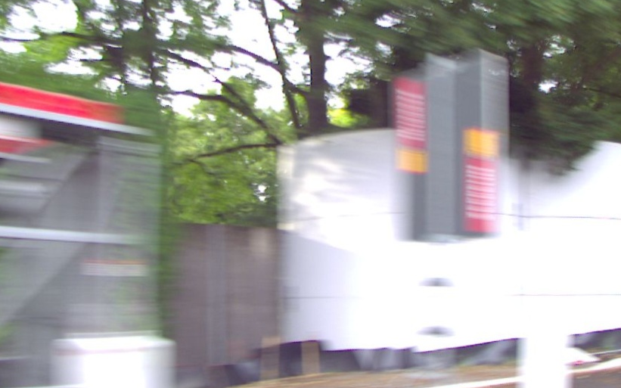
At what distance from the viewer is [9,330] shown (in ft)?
19.9

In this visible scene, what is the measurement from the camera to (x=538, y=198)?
50.2 ft

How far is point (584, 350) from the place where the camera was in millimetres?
13931

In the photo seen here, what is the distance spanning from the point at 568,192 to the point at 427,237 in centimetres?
879

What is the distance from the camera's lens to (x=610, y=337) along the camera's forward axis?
50.7ft

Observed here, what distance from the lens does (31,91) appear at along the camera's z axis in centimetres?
441

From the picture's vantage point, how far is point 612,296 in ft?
50.5

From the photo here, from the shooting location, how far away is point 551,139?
14.5m

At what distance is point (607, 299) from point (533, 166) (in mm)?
3197

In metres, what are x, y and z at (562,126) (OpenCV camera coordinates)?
(4.55, -1.13, 14.17)

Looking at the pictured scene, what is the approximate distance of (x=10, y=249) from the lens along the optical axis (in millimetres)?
6161

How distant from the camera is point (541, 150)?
14690 millimetres

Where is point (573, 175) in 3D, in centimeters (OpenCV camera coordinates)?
(520, -30, 1539)

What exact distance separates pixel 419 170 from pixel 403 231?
0.61m

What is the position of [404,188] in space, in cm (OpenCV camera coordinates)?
(95, -3, 783)
